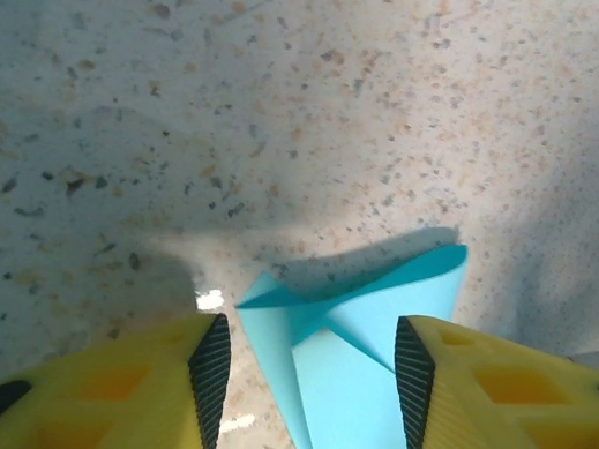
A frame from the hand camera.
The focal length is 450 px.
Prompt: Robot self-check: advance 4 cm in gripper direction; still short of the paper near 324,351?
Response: No.

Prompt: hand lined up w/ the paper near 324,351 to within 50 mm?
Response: Yes.

